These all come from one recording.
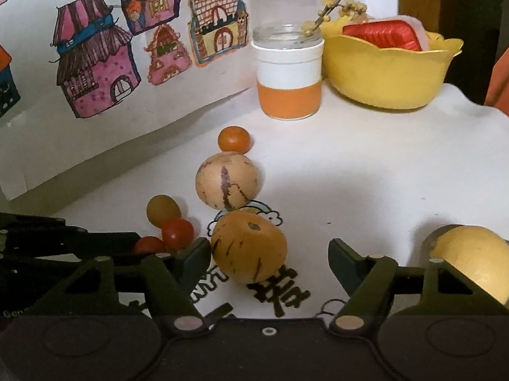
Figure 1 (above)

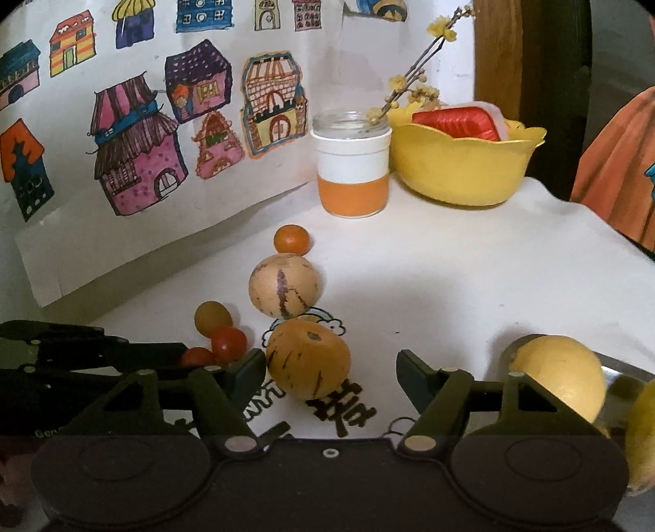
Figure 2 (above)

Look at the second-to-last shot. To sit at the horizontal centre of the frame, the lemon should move left.
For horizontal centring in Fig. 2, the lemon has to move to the left.
